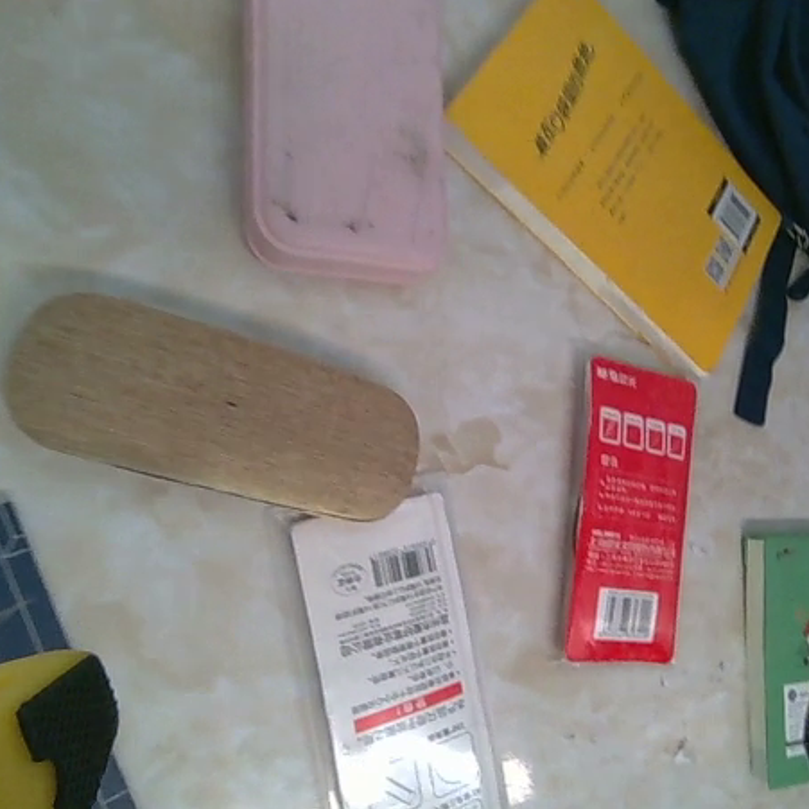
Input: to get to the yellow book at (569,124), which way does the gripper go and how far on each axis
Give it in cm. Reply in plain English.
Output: Expressed in the hand's own frame, the displacement to the yellow book at (569,124) is 6.0 cm to the right, 5.6 cm up and 35.2 cm forward.
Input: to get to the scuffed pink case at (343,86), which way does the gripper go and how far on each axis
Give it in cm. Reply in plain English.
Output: Expressed in the hand's own frame, the displacement to the scuffed pink case is 5.1 cm to the left, 7.4 cm up and 27.8 cm forward.
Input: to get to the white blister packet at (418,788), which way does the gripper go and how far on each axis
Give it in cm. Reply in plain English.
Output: Expressed in the hand's own frame, the displacement to the white blister packet at (418,788) is 1.7 cm to the left, 21.4 cm down and 14.8 cm forward.
